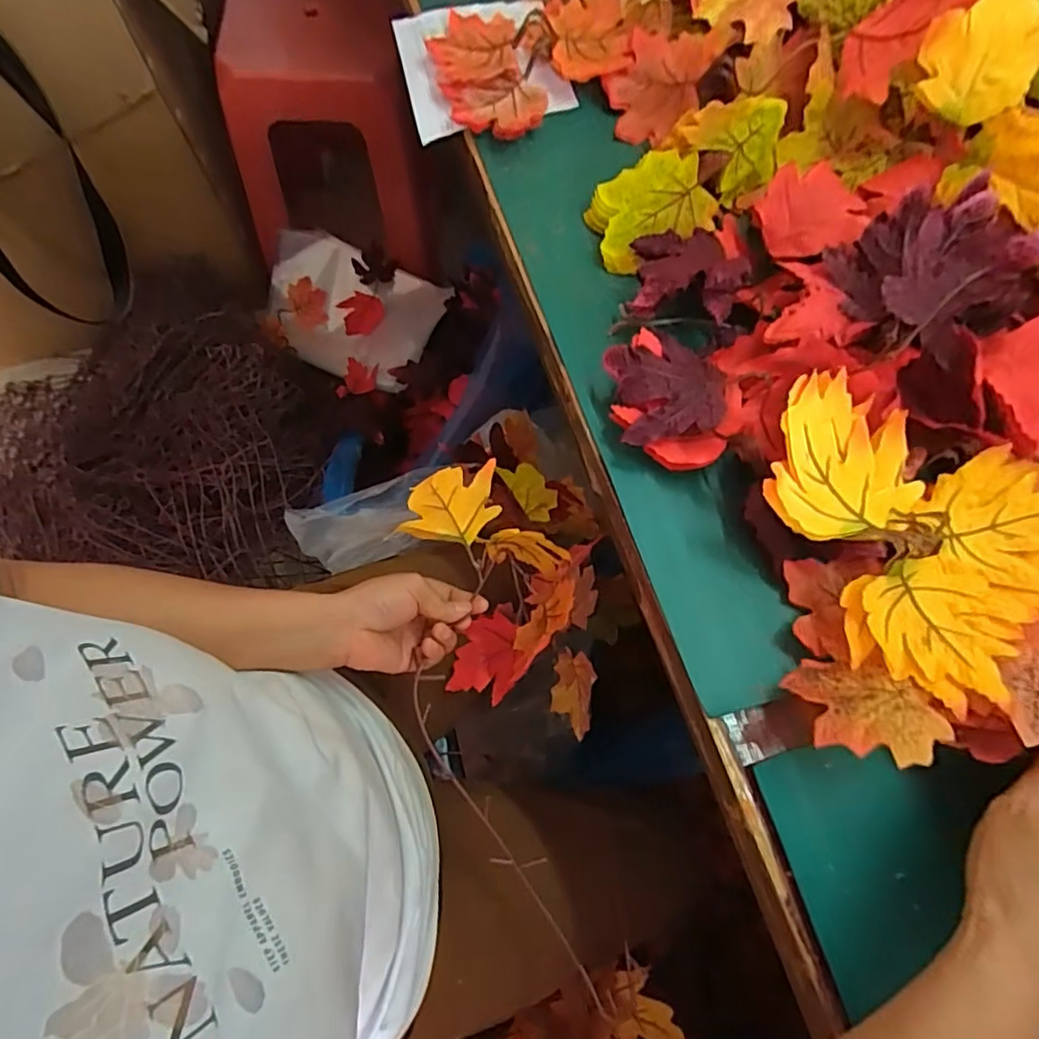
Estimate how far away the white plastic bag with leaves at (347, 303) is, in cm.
112.2
